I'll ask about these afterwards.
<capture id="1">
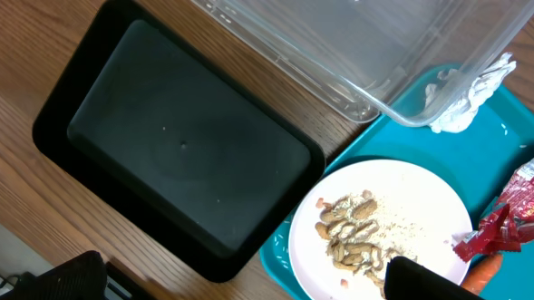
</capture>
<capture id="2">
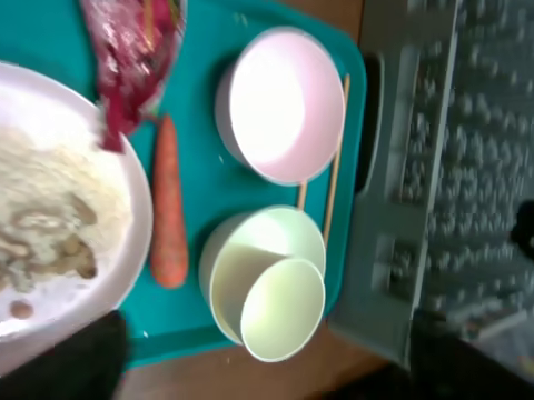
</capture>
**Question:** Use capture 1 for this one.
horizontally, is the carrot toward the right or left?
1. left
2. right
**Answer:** 2

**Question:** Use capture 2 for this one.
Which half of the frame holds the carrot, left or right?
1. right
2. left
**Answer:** 2

